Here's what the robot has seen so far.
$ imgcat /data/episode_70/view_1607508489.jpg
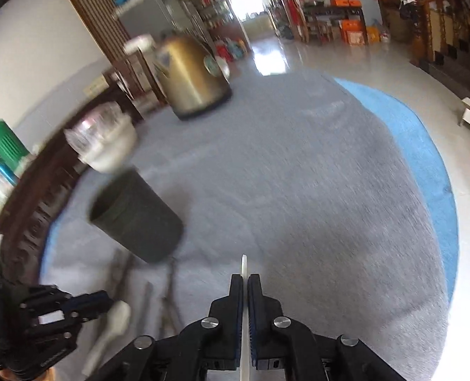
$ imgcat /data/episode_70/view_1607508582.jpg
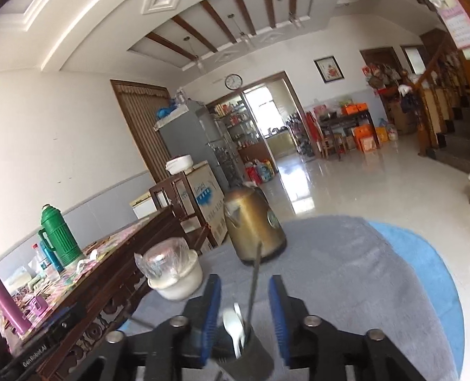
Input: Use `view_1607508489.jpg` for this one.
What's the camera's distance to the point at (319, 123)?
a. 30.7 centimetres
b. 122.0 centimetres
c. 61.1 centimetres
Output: a
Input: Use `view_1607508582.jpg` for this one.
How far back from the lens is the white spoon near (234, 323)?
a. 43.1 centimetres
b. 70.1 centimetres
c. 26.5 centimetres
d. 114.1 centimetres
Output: c
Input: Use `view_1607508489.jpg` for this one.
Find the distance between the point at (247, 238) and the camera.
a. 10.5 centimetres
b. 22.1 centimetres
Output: b
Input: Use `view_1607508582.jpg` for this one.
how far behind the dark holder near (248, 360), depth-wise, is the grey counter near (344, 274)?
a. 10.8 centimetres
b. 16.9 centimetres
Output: b
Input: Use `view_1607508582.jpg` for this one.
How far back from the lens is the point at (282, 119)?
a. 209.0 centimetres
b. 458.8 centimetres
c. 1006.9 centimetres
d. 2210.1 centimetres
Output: b
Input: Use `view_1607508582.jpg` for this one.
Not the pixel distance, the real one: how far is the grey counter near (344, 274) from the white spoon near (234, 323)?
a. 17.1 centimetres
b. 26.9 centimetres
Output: b
